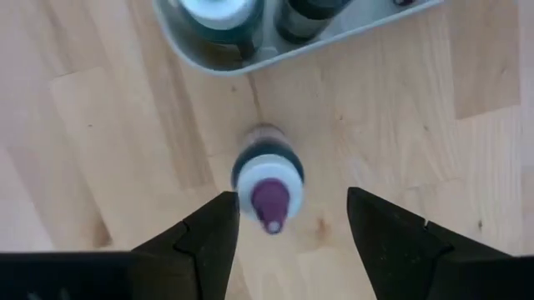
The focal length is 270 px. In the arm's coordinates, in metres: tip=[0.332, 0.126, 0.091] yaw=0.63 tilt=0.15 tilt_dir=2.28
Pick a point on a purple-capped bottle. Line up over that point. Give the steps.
Purple-capped bottle: at (268, 171)
Where the gripper would land: (294, 196)
Offset right in the picture ≈ -0.011 m
Offset up in the picture ≈ 0.010 m
Picture right, in the arm's axes = (cos(yaw), sin(yaw)) = (cos(0.63), sin(0.63)) = (0.808, 0.589)
Picture up, in the arm's axes = (-sin(yaw), cos(yaw)) = (-0.589, 0.808)
Move = offset right * picture right + offset up * picture up = -0.011 * (0.808, 0.589) + 0.010 * (-0.589, 0.808) = (-0.015, 0.002) m
Goal = tip + move = (0.332, 0.126) + (-0.015, 0.002) = (0.317, 0.128) m
Distance to move = sqrt((-0.015)^2 + 0.002^2) = 0.015 m
Lined up before the move (within 0.02 m)? 0.015 < 0.02, so yes
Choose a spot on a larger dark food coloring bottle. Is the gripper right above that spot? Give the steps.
Larger dark food coloring bottle: at (215, 12)
Where the gripper would land: (294, 196)
Offset right in the picture ≈ -0.029 m
Offset up in the picture ≈ 0.068 m
Picture right, in the arm's axes = (cos(yaw), sin(yaw)) = (cos(0.63), sin(0.63)) = (0.808, 0.589)
Picture up, in the arm's axes = (-sin(yaw), cos(yaw)) = (-0.589, 0.808)
Move = offset right * picture right + offset up * picture up = -0.029 * (0.808, 0.589) + 0.068 * (-0.589, 0.808) = (-0.063, 0.038) m
Goal = tip + move = (0.332, 0.126) + (-0.063, 0.038) = (0.269, 0.164) m
Distance to move = sqrt((-0.063)^2 + 0.038^2) = 0.074 m
Lined up (within 0.02 m)? 0.074 >= 0.02, so no
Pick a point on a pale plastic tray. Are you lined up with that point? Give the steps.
Pale plastic tray: at (368, 13)
Where the gripper would land: (294, 196)
Offset right in the picture ≈ 0.056 m
Offset up in the picture ≈ 0.094 m
Picture right, in the arm's axes = (cos(yaw), sin(yaw)) = (cos(0.63), sin(0.63)) = (0.808, 0.589)
Picture up, in the arm's axes = (-sin(yaw), cos(yaw)) = (-0.589, 0.808)
Move = offset right * picture right + offset up * picture up = 0.056 * (0.808, 0.589) + 0.094 * (-0.589, 0.808) = (-0.010, 0.109) m
Goal = tip + move = (0.332, 0.126) + (-0.010, 0.109) = (0.322, 0.235) m
Distance to move = sqrt((-0.010)^2 + 0.109^2) = 0.109 m
Lined up (within 0.02 m)? 0.109 >= 0.02, so no
